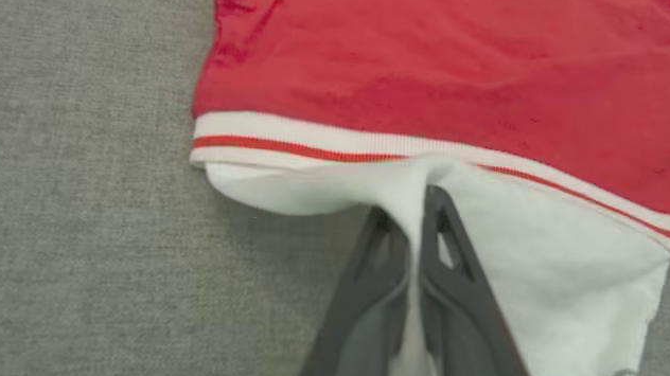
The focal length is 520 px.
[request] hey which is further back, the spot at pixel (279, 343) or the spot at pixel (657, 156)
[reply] The spot at pixel (657, 156).
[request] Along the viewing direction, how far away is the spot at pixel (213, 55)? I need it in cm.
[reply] 17.1 cm.
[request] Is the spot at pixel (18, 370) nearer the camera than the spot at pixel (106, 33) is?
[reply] Yes.
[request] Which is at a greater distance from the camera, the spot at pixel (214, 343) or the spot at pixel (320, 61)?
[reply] The spot at pixel (320, 61).
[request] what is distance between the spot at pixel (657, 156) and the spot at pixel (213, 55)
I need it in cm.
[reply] 15.6 cm.
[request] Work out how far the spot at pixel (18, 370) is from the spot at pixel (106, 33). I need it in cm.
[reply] 11.1 cm.
